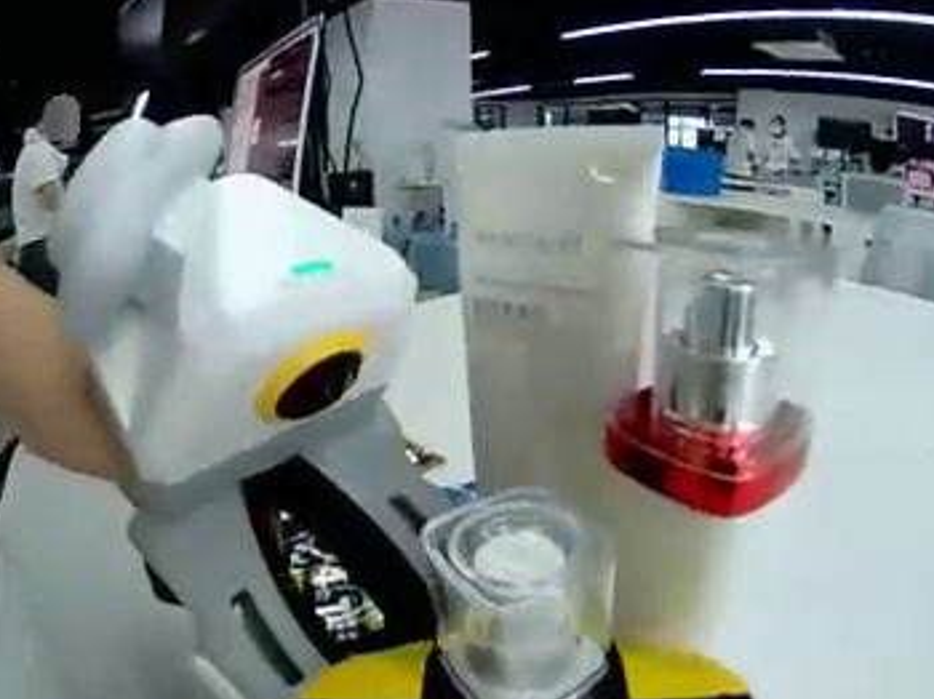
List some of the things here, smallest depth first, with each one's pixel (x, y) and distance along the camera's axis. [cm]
1. white squeeze tube: [556, 300]; 12.7 cm
2. computer monitor: [273, 94]; 60.1 cm
3. blue box: [687, 172]; 267.2 cm
4. gray chair: [860, 193]; 269.6 cm
5. computer monitor: [849, 137]; 400.4 cm

